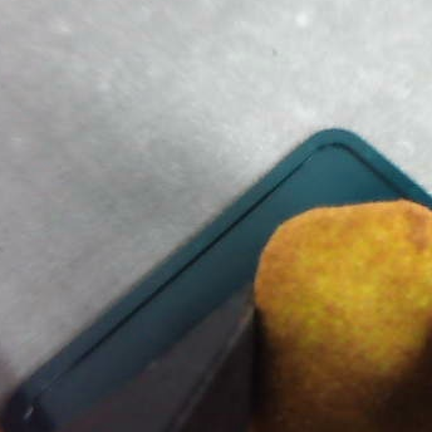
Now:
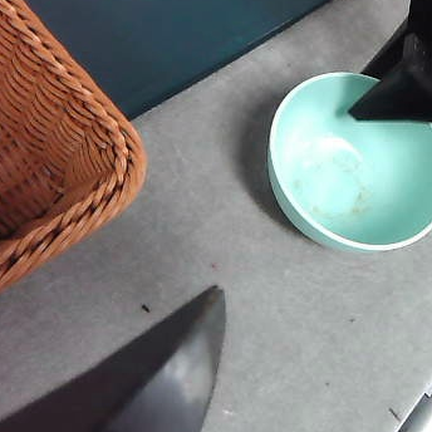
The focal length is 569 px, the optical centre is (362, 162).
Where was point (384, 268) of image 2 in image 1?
out of view
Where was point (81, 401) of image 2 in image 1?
on the gripper
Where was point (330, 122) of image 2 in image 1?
out of view
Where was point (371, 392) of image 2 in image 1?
out of view
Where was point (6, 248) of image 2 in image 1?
out of view
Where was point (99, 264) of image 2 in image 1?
out of view
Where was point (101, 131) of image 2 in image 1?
out of view
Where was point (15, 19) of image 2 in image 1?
out of view
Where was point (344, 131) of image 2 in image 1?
out of view
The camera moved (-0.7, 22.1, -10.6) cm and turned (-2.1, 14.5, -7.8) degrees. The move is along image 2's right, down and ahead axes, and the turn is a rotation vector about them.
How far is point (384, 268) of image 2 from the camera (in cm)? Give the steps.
Same point in image 1: out of view, so can't triangulate
Estimated depth ≈ 38.7 cm
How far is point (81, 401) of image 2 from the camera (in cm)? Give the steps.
Same point in image 1: it moves with the camera, so can't triangulate
Estimated depth ≈ 7.9 cm
